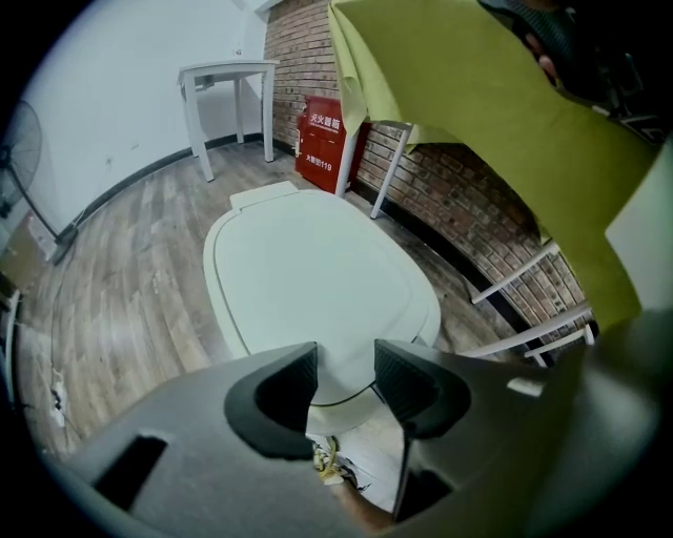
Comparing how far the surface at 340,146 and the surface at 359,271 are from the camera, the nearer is the surface at 359,271.
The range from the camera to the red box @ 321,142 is 0.763 m.
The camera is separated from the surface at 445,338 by 0.573 m.
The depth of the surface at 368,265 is 0.159 m.
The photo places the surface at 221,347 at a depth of 0.396 m.
